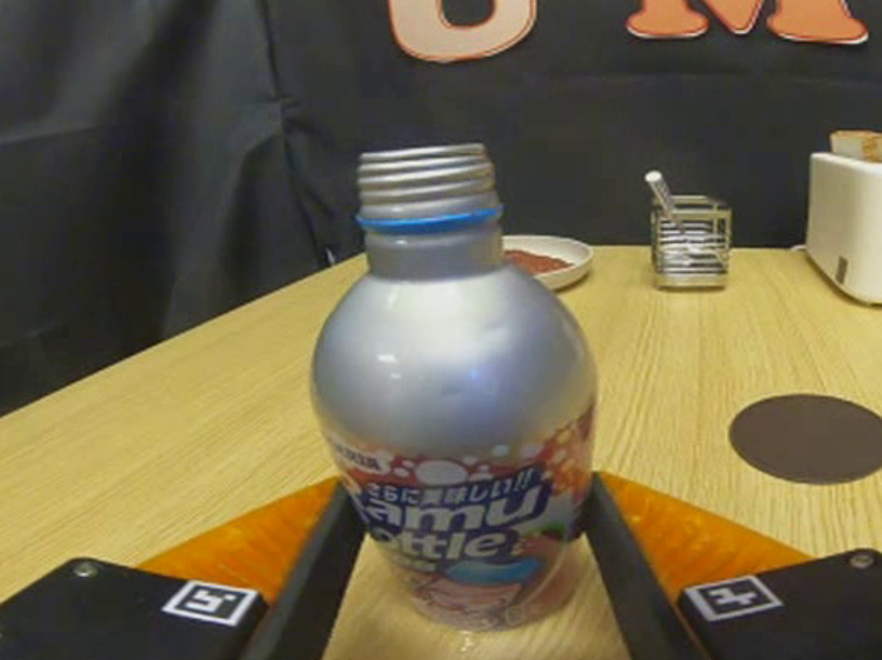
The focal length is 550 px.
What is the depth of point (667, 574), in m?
0.09
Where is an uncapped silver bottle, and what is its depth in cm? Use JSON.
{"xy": [454, 405], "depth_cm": 10.3}
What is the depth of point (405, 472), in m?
0.11
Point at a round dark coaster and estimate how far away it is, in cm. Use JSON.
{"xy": [811, 439], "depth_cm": 26.2}
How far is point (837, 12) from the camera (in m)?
0.56
